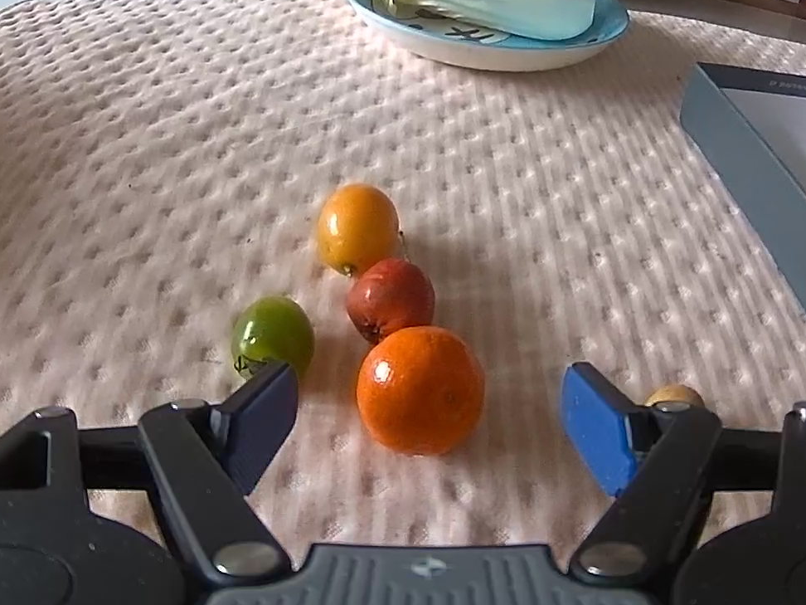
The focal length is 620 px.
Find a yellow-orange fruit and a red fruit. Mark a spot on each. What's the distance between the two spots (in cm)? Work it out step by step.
Yellow-orange fruit: pixel (356, 229), depth ≈ 22.8 cm
Red fruit: pixel (390, 300), depth ≈ 20.3 cm
Offset across the image ≈ 2.7 cm
Depth offset = 22.8 − 20.3 = 2.5 cm
Straight-line distance = √(offset across the image² + depth offset²) = √(2.7² + 2.5²) = 3.7 cm
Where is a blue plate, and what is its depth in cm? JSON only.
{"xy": [608, 30], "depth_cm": 39.6}
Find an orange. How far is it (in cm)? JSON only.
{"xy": [421, 391], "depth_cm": 17.0}
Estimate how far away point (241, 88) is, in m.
0.346
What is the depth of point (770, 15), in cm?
214.7
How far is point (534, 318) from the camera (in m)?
0.234
